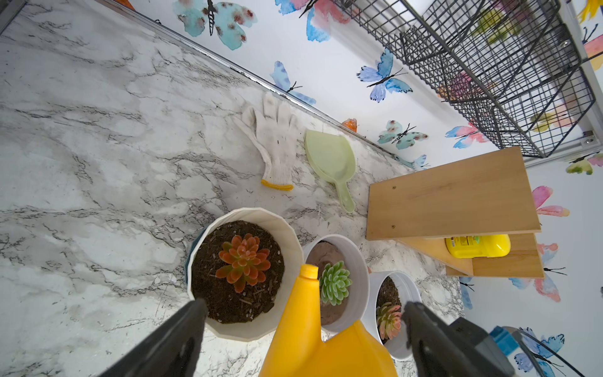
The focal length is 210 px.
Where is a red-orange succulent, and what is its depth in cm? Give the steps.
Position in the image: (246, 259)
Opposite edges: (218, 254), (265, 270)
Apparent span = √((265 - 218)² + (270 - 254)²) = 50 px
True span ≈ 6.0 cm
Depth = focal length × true span / apparent span = 210 × 6.0 / 50 = 25.2 cm
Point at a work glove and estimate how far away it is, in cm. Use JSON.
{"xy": [268, 126], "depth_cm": 45.0}
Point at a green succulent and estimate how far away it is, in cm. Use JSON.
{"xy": [336, 280], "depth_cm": 31.8}
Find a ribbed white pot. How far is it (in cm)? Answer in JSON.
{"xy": [248, 331], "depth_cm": 24.4}
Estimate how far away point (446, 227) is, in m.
0.411
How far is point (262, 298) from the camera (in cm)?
28.7
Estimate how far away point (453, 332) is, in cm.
7.0
